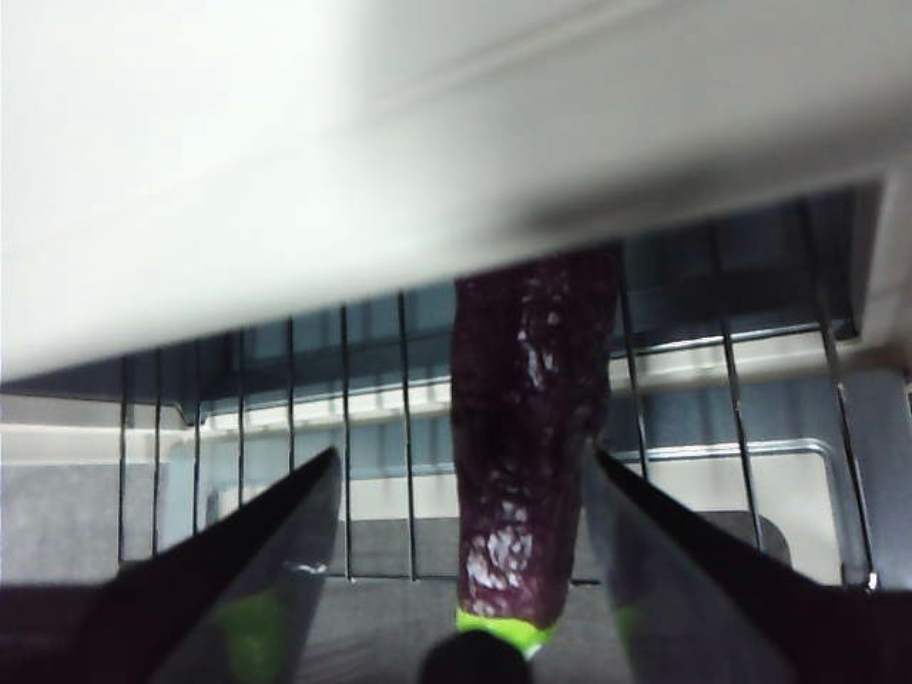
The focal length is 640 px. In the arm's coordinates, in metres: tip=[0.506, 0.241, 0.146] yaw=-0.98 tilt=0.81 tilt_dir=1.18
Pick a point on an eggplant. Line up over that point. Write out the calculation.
Eggplant: pixel (526, 429)
Going straight down, the gripper lands at: (482, 466)
Error right in the picture ≈ 0.009 m
Error up in the picture ≈ 0.007 m
Picture right, in the arm's axes = (cos(yaw), sin(yaw)) = (cos(-0.98), sin(-0.98)) = (0.557, -0.830)
Picture up, in the arm's axes = (-sin(yaw), cos(yaw)) = (0.830, 0.557)
Move = error right × picture right + error up × picture up = 0.009 × (0.557, -0.830) + 0.007 × (0.830, 0.557) = (0.011, -0.004) m
Target = tip + move = (0.506, 0.241) + (0.011, -0.004) = (0.517, 0.237) m
Length of the move = √(0.011² + (-0.004)²) = 0.012 m
Lined up already (within 0.02 m)? 0.012 < 0.02, so yes
